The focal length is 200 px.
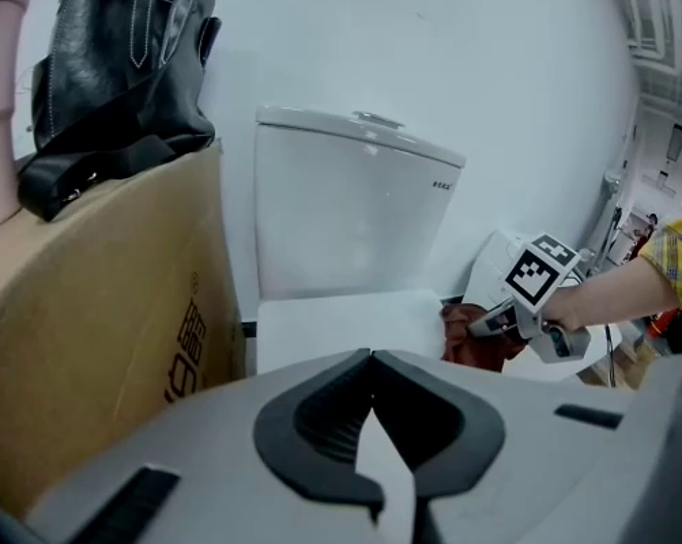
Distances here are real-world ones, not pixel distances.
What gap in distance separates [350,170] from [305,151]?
68mm

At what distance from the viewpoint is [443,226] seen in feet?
2.15

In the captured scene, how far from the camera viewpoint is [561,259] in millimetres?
159

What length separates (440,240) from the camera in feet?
2.27

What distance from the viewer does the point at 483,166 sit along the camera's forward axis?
0.54m

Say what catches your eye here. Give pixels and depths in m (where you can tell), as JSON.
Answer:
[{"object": "black handbag", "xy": [116, 57]}, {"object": "cardboard box", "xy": [89, 302]}, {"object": "tank", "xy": [347, 207], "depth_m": 0.307}]

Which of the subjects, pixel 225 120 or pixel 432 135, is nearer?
pixel 225 120

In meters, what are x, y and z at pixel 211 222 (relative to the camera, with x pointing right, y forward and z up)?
(-0.259, 0.377, 0.093)

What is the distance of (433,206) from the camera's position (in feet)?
1.12

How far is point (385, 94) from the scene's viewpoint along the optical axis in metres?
0.37

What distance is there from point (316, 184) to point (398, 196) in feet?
0.44

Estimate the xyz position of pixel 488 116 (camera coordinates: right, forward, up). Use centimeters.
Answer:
(44.2, 43.1, 48.4)

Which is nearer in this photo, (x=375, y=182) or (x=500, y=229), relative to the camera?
(x=375, y=182)

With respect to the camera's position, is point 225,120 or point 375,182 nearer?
point 375,182

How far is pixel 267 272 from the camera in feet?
1.15

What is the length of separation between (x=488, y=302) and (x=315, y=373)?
0.87 metres

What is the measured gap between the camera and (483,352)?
286mm

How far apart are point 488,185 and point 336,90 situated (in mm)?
608
